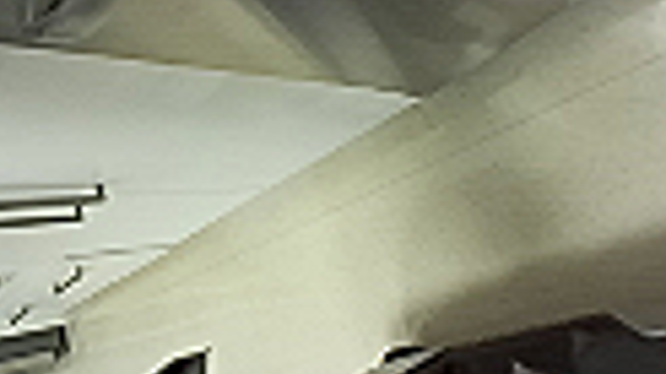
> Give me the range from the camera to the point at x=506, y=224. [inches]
~36.0in.
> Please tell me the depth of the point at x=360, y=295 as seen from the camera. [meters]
~1.143m.
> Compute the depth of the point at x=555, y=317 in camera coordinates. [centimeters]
~86.6cm.
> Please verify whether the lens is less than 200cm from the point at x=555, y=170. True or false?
True.
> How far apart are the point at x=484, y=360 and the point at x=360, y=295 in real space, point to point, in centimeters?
~44.6cm.
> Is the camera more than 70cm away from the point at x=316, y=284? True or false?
True.
